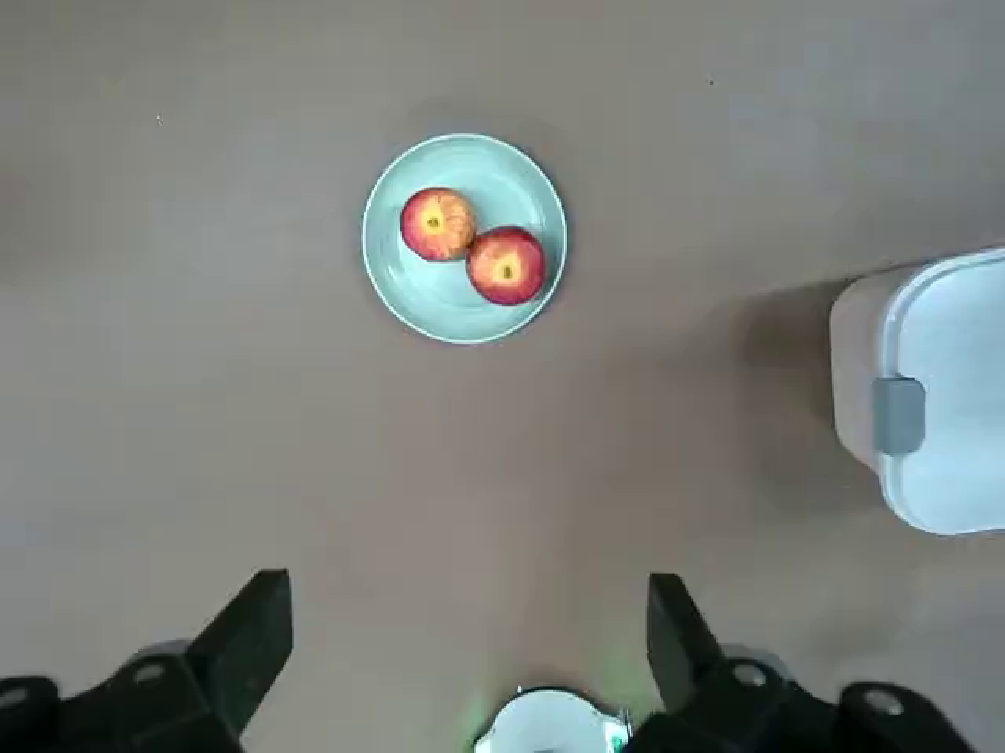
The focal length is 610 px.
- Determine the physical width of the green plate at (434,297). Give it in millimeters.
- 199 millimeters
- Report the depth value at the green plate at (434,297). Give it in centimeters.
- 61.8 centimeters
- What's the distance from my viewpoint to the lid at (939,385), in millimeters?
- 487 millimeters
